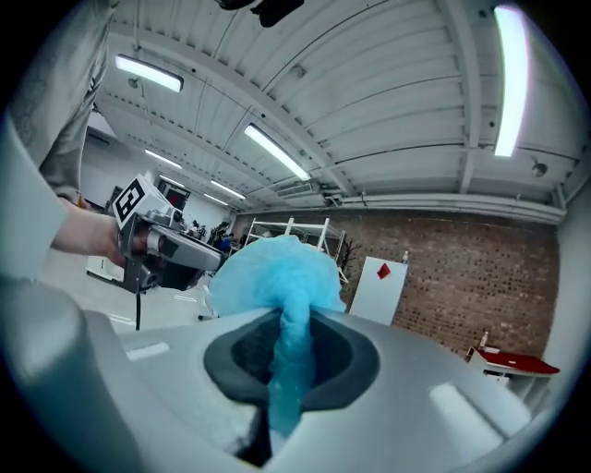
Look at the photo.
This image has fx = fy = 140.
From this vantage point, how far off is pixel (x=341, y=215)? 2.98 m
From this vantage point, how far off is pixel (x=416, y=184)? 1.84 m
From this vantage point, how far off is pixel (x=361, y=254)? 2.40 m
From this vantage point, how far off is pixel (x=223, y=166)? 3.40 m
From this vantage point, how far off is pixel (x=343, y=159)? 2.04 m
